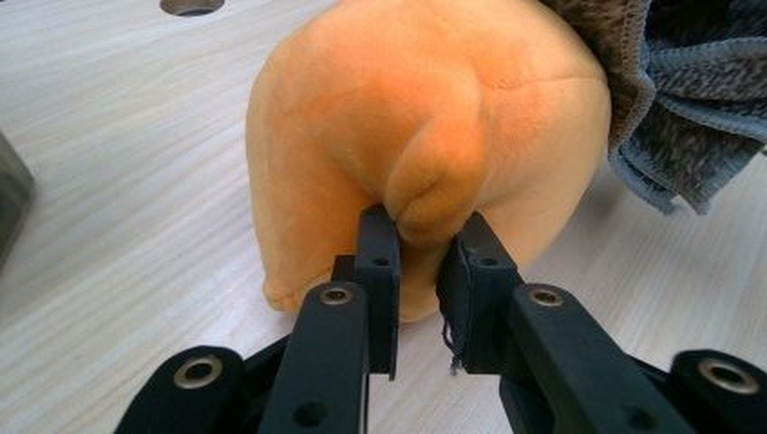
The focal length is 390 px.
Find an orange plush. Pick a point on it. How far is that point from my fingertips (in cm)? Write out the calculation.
Where the fingertips would meet: pixel (417, 243), depth ~ 11.4 cm
Orange plush: pixel (429, 109), depth ~ 8.0 cm
Ahead = object depth - fingertip depth = 8.0 - 11.4 = -3.4 cm
Right of the fingertips ~ 0.0 cm
Down from the fingertips ~ -2.9 cm
Straight-line distance = sqrt(ahead**2 + right**2 + down**2) = sqrt((-3.4)**2 + 0.0**2 + (-2.9)**2) = 4.5 cm
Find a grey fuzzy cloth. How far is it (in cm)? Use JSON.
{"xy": [681, 49], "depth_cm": 13.7}
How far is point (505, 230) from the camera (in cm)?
11.5
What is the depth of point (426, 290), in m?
0.105
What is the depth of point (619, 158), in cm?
17.4
